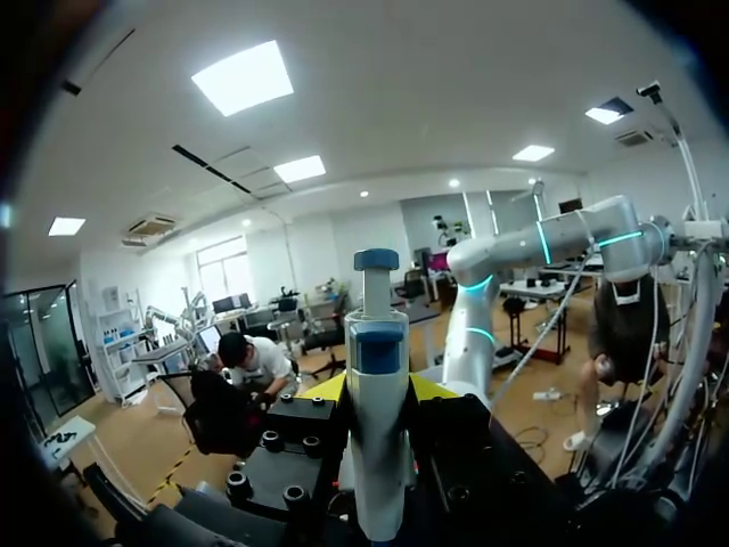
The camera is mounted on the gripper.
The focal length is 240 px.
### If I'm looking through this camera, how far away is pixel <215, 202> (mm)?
2865

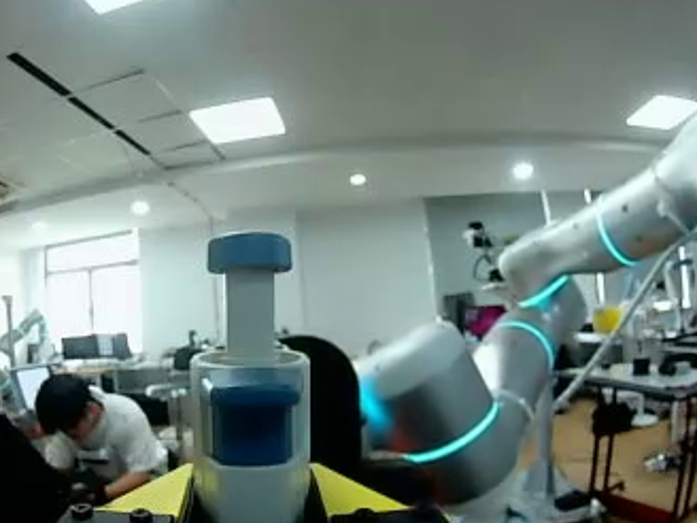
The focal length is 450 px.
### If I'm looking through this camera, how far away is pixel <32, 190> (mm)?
3559

